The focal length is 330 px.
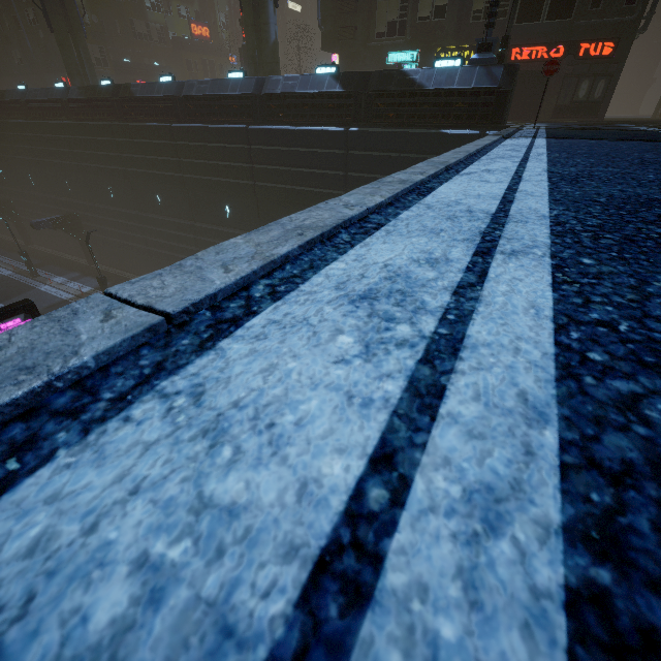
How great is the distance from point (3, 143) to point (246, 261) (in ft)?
149

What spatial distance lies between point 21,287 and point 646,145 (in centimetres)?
3897

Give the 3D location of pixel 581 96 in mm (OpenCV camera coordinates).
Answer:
(14815, -13780, 19469)

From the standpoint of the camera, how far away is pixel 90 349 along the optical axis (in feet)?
2.26

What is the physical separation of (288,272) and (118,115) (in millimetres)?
29387

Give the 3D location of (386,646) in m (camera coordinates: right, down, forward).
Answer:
(0.06, 0.31, 0.32)

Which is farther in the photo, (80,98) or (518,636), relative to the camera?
(80,98)

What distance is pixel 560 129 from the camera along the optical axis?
10.3 m

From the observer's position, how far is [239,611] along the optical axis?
346mm

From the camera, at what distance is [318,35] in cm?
6550

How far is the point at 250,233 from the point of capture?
1.35 metres

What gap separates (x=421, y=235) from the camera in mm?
1401

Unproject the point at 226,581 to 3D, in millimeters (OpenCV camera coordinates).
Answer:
(-116, 280, 368)

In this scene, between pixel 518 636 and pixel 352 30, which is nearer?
pixel 518 636

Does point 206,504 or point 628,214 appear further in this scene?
point 628,214

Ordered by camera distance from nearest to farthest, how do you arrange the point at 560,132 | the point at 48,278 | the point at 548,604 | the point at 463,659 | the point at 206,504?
the point at 463,659, the point at 548,604, the point at 206,504, the point at 560,132, the point at 48,278

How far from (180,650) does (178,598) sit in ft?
0.15

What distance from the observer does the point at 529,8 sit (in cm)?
1761

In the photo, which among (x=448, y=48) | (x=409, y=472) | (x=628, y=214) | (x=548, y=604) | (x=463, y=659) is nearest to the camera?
(x=463, y=659)

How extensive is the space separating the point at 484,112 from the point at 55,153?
1282 inches

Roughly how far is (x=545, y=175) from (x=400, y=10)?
2692cm

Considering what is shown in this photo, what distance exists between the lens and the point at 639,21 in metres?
16.9

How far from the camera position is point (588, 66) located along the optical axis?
737 inches
